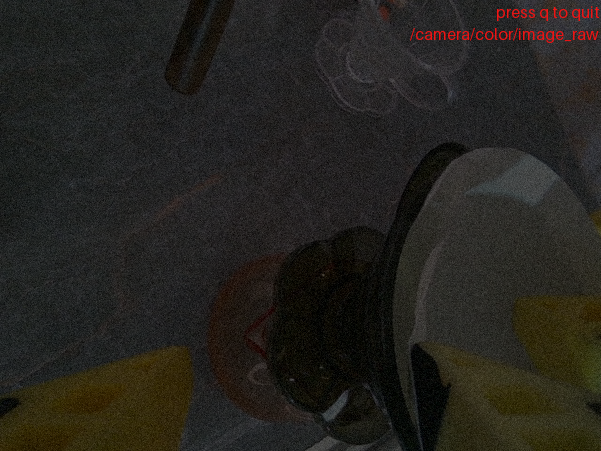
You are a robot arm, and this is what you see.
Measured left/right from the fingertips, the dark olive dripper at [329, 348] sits 13 millimetres right.
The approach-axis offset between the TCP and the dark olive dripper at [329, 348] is 53 millimetres.
